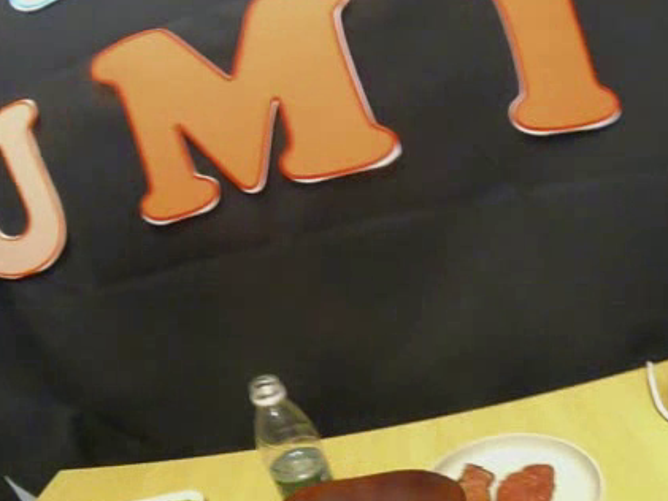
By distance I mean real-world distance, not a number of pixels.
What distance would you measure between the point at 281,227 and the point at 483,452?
426 millimetres

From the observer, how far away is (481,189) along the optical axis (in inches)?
25.91

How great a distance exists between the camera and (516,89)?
616 millimetres

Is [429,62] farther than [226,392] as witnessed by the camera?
No

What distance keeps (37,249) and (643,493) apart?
3.074 ft

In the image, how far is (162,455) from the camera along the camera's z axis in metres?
0.84

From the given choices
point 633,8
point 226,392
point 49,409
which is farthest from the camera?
point 49,409

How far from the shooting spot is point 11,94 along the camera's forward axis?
665mm

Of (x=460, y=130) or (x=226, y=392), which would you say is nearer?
(x=460, y=130)

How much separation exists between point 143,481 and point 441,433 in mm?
477

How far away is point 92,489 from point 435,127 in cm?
82.3

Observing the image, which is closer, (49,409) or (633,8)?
(633,8)

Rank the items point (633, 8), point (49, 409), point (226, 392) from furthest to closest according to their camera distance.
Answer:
1. point (49, 409)
2. point (226, 392)
3. point (633, 8)

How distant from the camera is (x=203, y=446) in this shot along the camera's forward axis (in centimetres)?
82.4

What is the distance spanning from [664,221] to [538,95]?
0.27m

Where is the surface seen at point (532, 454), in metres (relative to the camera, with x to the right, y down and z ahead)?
(0.240, 0.261, 0.521)

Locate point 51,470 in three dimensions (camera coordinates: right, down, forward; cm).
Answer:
(-64.4, 54.4, 92.1)

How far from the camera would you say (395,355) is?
734 mm

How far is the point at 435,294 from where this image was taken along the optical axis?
2.306 ft

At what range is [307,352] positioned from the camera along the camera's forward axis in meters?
0.75

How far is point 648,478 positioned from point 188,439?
29.27 inches

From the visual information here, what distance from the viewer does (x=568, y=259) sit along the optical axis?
0.67 metres

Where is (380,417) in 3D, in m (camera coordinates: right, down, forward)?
(0.076, 0.299, 0.765)
